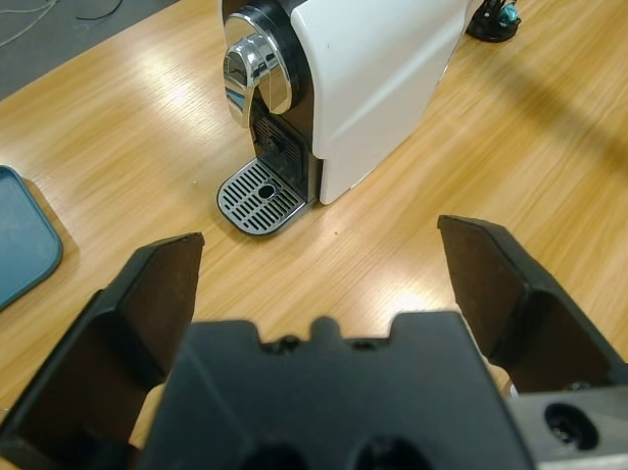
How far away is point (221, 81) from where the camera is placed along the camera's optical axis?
440 millimetres

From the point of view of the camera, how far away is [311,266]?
0.340m

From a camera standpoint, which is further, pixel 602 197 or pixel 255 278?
pixel 602 197

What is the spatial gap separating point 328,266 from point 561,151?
0.369 m

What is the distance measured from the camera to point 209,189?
0.372m

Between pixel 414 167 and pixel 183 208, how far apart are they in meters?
0.291

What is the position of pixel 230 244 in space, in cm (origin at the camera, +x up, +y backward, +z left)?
(-1.1, -34.6, 9.5)

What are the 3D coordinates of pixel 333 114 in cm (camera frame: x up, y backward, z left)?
(8.9, -23.1, -1.4)

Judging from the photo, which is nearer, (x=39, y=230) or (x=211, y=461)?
(x=211, y=461)

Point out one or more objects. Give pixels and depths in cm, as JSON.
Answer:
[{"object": "white coffee machine", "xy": [361, 84], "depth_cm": 23.0}]

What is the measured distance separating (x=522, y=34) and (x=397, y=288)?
503mm

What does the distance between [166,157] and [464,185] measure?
1.235ft

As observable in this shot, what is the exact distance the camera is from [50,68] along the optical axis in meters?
1.421

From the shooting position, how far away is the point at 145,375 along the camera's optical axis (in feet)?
0.270

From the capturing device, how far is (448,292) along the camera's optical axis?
33.5 cm

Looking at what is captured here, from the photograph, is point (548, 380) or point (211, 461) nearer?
point (211, 461)

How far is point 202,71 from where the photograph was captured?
444mm

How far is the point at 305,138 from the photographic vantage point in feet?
0.826
